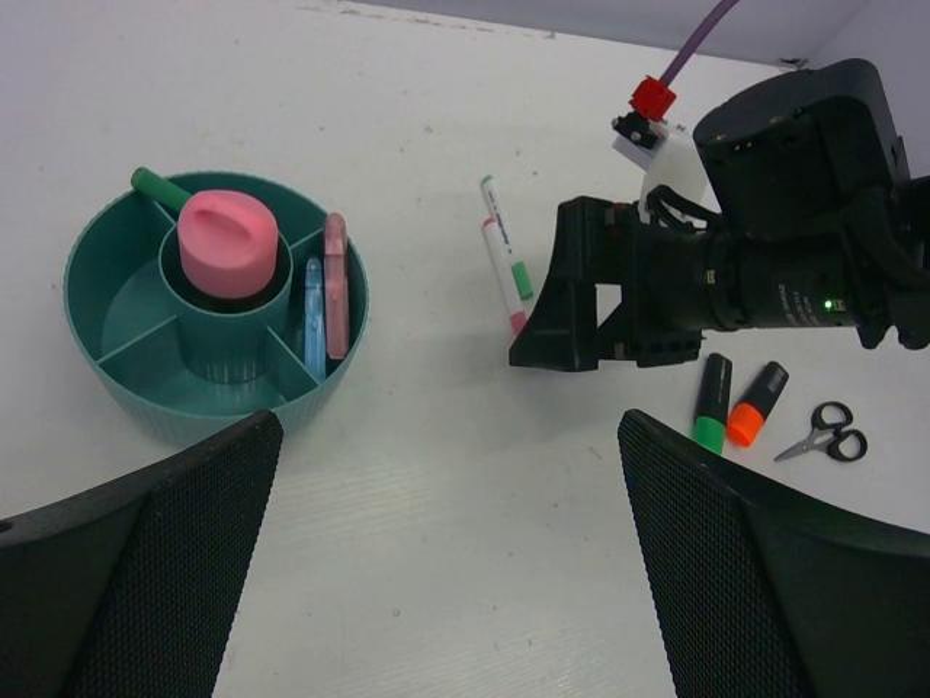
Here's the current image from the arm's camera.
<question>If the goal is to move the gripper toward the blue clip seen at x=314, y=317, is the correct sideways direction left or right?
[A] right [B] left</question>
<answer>[B] left</answer>
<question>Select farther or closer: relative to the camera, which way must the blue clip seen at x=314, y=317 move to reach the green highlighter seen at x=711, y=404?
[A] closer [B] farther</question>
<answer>[B] farther</answer>
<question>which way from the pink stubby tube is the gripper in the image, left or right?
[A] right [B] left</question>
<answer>[A] right</answer>
